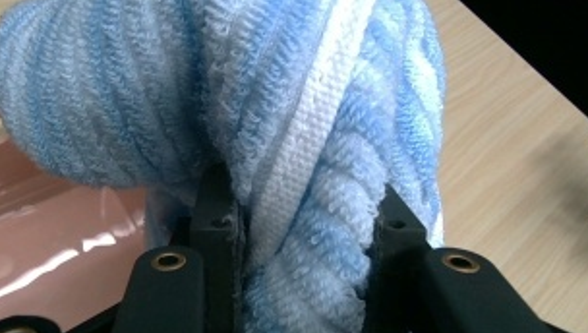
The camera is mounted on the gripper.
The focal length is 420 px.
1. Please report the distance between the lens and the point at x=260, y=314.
8.2 cm.
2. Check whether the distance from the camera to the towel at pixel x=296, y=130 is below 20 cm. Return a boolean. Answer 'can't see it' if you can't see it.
True
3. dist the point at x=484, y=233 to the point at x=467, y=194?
4.0 cm.
